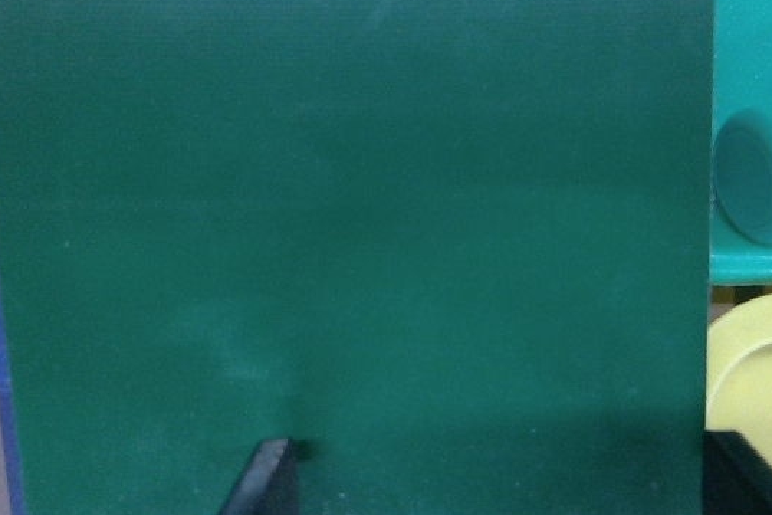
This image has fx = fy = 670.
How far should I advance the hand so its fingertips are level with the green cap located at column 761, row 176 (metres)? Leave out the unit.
0.031
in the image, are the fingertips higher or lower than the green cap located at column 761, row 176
lower
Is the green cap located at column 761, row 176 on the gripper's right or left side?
right
